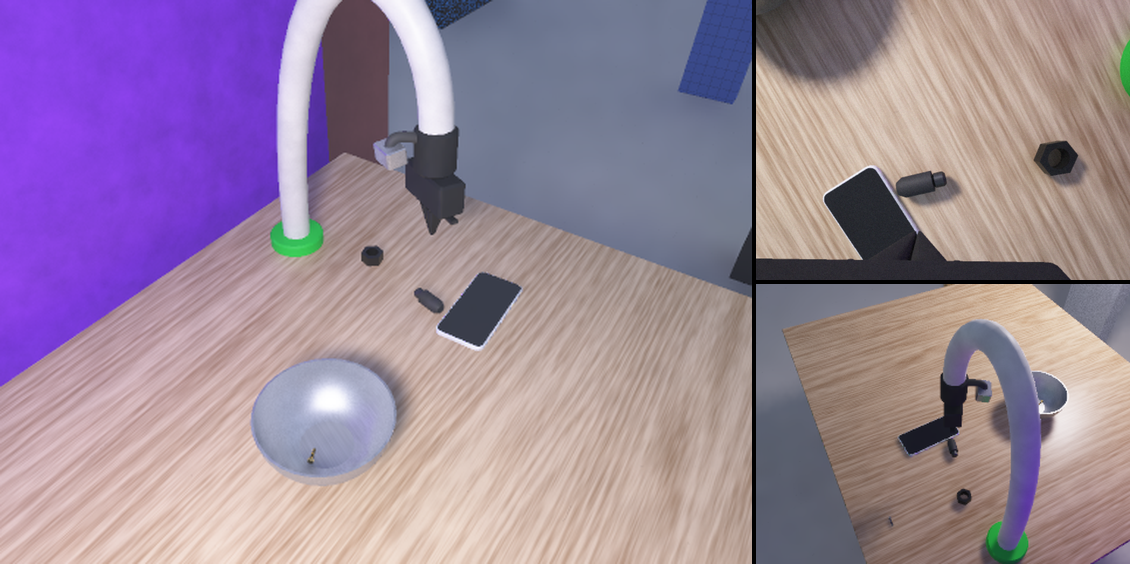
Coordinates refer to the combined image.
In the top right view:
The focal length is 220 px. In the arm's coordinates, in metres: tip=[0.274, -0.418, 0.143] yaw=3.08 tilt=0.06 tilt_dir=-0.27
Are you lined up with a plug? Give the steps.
Plug: pixel (920, 184)
Where the gripper would land: (932, 190)
Error right in the image ≈ -0.010 m
Error up in the image ≈ 0.007 m
Image right, in the arm's axes = (cos(yaw), sin(yaw)) = (cos(3.08), sin(3.08)) = (-0.998, 0.062)
Image up, in the arm's axes = (-sin(yaw), cos(yaw)) = (-0.062, -0.998)
Move = error right × image right + error up × image up = -0.010 × (-0.998, 0.062) + 0.007 × (-0.062, -0.998) = (0.010, -0.008) m
Goal = tip + move = (0.274, -0.418) + (0.010, -0.008) = (0.284, -0.426) m
Length of the move = √(0.010² + (-0.008)²) = 0.013 m
Lined up (within 0.02 m)? 0.013 < 0.02, so yes
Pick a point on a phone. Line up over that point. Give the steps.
Phone: pixel (868, 212)
Where the gripper would land: (932, 190)
Error right in the image ≈ -0.071 m
Error up in the image ≈ -0.029 m
Image right, in the arm's axes = (cos(yaw), sin(yaw)) = (cos(3.08), sin(3.08)) = (-0.998, 0.062)
Image up, in the arm's axes = (-sin(yaw), cos(yaw)) = (-0.062, -0.998)
Move = error right × image right + error up × image up = -0.071 × (-0.998, 0.062) + (-0.029) × (-0.062, -0.998) = (0.073, 0.025) m
Goal = tip + move = (0.274, -0.418) + (0.073, 0.025) = (0.347, -0.393) m
Length of the move = √(0.073² + 0.025²) = 0.077 m
Lined up to begin with (within 0.02 m)? 0.077 ≥ 0.02, so no
